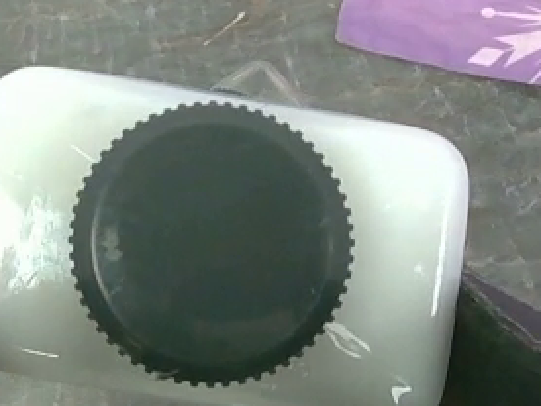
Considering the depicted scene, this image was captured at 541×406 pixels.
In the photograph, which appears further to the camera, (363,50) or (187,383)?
(363,50)

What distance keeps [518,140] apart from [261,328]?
389 mm

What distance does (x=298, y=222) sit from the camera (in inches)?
4.04

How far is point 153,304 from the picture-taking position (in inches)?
3.92

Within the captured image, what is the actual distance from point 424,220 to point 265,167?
0.089 ft

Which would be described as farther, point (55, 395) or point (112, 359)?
point (55, 395)

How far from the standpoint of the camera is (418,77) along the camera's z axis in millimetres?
464

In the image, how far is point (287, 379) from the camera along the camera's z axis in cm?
11.2

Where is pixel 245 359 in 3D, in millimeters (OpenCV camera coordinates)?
(-3, 20, 101)

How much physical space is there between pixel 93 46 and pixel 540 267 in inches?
11.45

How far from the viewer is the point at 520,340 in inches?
3.86

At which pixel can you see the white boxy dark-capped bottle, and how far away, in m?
(210, 248), 0.101 m

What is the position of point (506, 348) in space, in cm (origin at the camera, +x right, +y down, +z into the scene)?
(2.9, 1.8, 9.8)

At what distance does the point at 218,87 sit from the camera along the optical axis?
0.456 meters

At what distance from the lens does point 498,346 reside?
0.328 feet

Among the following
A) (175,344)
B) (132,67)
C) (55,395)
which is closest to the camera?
(175,344)

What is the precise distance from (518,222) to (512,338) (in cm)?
36.3

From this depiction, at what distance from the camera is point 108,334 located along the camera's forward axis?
101mm
